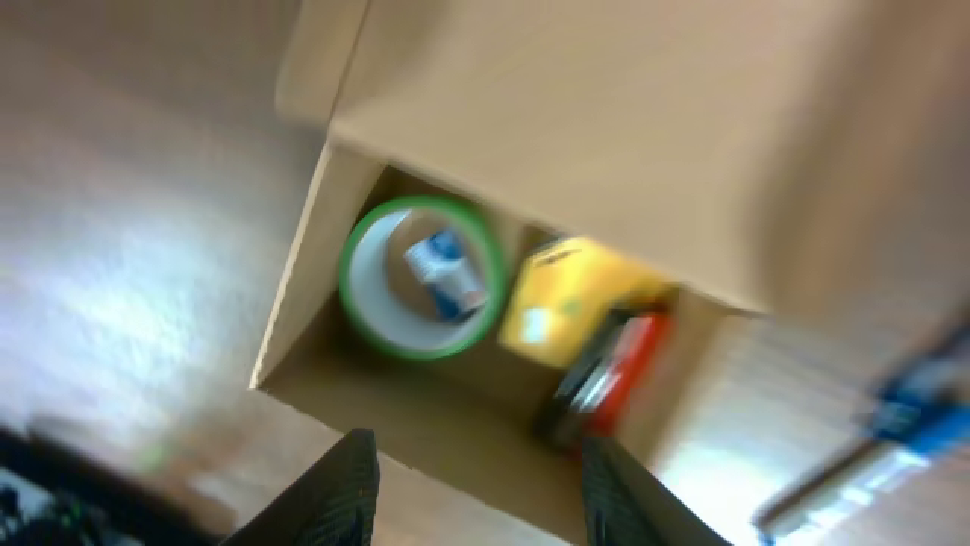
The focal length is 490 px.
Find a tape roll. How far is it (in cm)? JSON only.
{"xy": [416, 338], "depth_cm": 28.8}
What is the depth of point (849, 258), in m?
0.276
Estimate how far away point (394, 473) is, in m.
0.357
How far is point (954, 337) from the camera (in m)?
0.274
